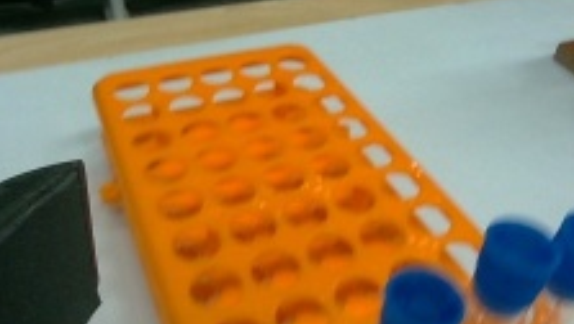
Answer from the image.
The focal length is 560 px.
(1) Camera-wise, the spot at column 407, row 297 or the spot at column 526, row 168, which is closer?
Solution: The spot at column 407, row 297
(2) Which is farther out, the spot at column 503, row 122 or the spot at column 418, row 196?
Solution: The spot at column 503, row 122
(3) Straight-line distance, the spot at column 407, row 297 to the spot at column 503, row 122?
Solution: 0.286 metres
(4) Which is at a greater distance from the camera, the spot at column 356, row 122 or the spot at column 199, row 209?
Solution: The spot at column 356, row 122
(5) From where this photo was taken, how far away is the spot at column 480, row 132?
Solution: 0.354 metres
